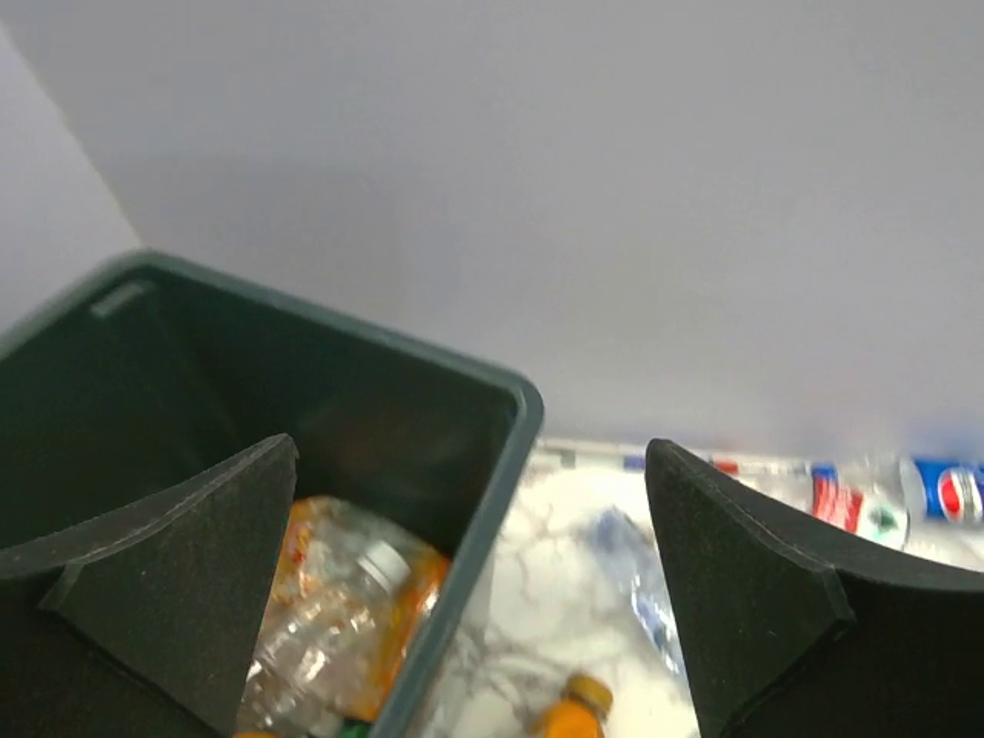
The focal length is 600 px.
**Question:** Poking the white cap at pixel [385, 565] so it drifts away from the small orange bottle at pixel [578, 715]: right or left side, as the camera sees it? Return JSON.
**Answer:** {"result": "right"}

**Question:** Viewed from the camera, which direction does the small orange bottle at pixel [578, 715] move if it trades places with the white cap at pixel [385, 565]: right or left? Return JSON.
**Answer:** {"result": "left"}

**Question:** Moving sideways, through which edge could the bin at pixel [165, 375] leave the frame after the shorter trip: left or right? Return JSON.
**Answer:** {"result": "left"}

